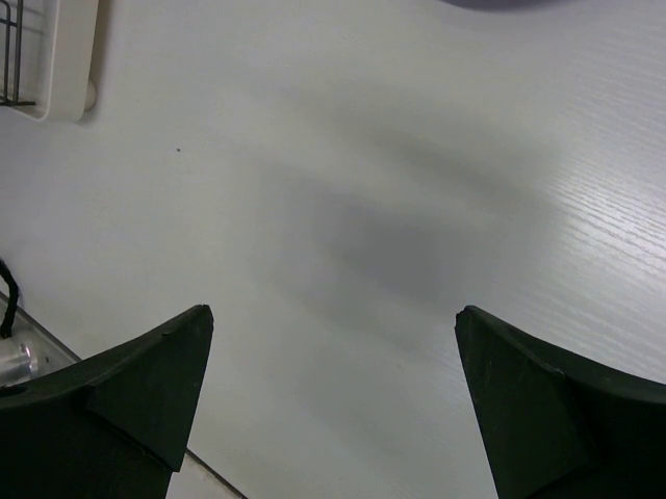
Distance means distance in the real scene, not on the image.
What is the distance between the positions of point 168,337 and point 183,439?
0.034 m

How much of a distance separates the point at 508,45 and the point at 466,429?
0.247 m

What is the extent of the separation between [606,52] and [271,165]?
0.727ft

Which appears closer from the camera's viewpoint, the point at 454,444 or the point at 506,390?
the point at 506,390

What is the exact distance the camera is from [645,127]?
0.710 feet

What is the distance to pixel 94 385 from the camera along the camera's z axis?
0.078m

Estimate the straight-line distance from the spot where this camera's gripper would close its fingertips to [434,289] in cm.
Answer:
14.2

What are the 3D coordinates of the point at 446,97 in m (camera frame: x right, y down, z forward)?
(0.066, -0.098, 0.255)

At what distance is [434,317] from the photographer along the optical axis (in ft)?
0.910

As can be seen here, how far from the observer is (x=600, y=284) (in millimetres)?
235

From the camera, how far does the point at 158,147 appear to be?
35.5 centimetres

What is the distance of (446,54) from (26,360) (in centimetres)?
52.7

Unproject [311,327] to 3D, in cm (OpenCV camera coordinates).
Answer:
(-2.2, 5.7, 31.8)

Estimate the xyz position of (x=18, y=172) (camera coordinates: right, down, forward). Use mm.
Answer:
(-351, -90, 440)

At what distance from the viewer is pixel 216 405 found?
371 mm

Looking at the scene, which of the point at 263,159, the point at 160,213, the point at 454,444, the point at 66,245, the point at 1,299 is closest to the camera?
the point at 454,444

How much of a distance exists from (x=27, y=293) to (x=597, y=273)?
560mm

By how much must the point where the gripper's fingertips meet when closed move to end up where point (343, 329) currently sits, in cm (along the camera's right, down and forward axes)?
(0.5, 3.4, 15.8)

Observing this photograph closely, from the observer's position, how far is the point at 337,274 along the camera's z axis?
30.2 cm

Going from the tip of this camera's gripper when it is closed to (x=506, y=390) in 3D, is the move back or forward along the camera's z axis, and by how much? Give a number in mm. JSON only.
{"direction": "back", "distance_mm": 43}

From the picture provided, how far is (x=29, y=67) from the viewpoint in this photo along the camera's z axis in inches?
14.46

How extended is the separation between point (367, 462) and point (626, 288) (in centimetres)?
21.7

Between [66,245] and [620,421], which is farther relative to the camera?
[66,245]

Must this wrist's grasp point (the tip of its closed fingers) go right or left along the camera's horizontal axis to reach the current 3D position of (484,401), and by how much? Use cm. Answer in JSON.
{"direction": "right", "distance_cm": 4.6}

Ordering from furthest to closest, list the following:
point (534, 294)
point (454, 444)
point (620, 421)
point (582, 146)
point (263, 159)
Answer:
point (263, 159)
point (454, 444)
point (534, 294)
point (582, 146)
point (620, 421)

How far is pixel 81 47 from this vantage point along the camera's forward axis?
0.338 meters

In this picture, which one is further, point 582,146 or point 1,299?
point 1,299
